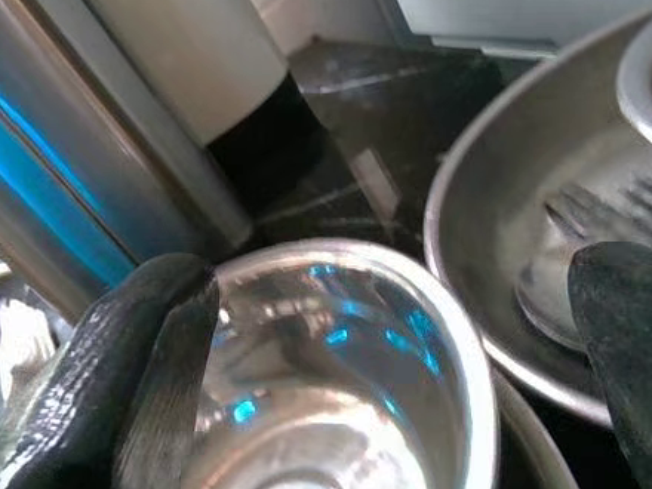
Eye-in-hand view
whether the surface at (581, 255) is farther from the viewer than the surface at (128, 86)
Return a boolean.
false
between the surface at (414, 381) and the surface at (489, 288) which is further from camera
the surface at (489, 288)
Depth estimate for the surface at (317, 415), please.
162 millimetres
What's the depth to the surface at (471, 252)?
181 millimetres
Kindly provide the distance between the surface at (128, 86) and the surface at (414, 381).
176 millimetres
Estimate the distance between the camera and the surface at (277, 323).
163 millimetres
